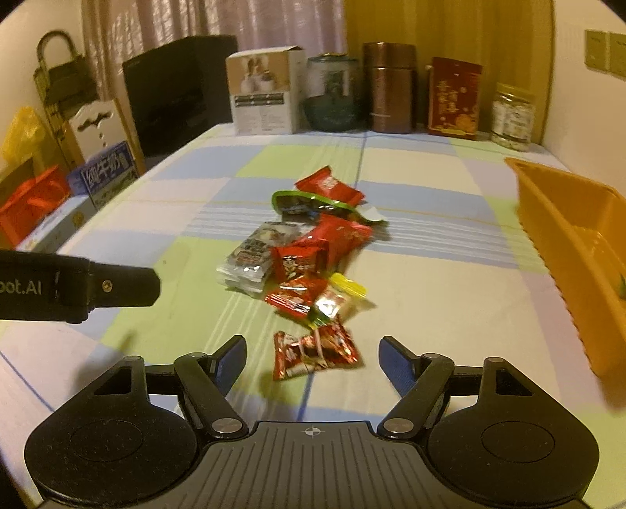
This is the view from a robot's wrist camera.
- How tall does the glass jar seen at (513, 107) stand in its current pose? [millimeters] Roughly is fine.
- about 131 mm
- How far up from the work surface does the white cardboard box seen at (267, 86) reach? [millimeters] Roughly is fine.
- about 175 mm
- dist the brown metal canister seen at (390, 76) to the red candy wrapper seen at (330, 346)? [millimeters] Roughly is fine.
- about 525 mm
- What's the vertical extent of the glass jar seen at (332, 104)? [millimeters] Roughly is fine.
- about 153 mm
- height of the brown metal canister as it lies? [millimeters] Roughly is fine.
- about 180 mm
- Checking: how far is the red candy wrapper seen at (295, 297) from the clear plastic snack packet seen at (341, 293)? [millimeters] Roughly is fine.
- about 33 mm
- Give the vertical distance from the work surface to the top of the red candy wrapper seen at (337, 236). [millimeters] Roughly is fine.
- about 25 mm
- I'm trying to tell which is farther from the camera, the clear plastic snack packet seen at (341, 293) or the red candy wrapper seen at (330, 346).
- the clear plastic snack packet
